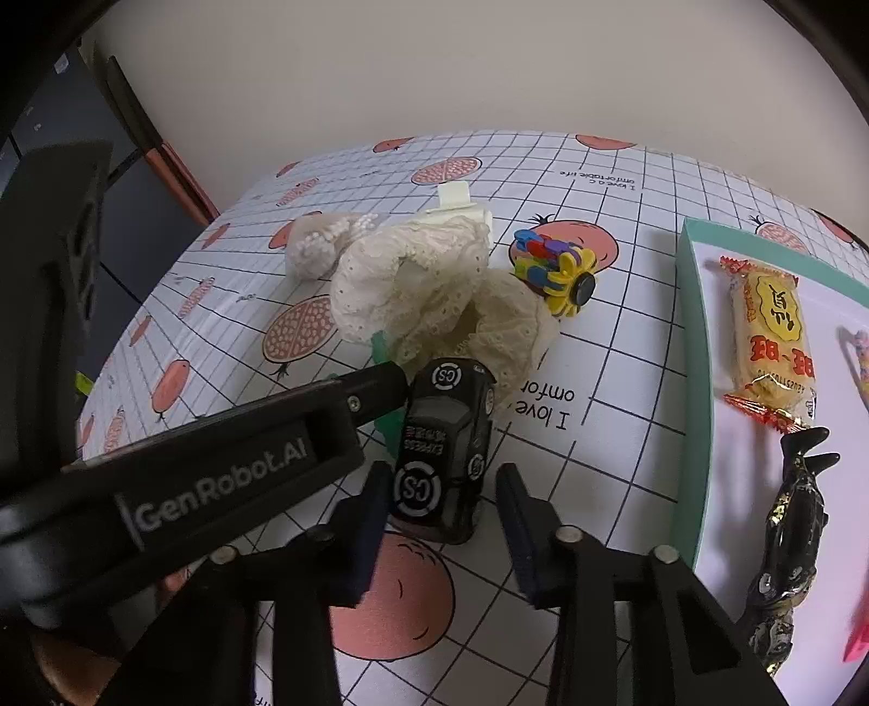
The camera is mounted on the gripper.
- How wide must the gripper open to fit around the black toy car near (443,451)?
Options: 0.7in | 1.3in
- 1.3in
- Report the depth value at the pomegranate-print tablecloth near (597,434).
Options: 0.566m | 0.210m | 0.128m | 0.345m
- 0.128m
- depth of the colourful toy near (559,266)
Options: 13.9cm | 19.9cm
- 13.9cm
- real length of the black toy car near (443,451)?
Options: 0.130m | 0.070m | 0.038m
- 0.070m
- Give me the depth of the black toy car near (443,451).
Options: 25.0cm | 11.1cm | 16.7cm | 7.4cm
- 11.1cm
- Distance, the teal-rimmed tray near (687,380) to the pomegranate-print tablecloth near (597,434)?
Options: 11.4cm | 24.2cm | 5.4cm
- 5.4cm
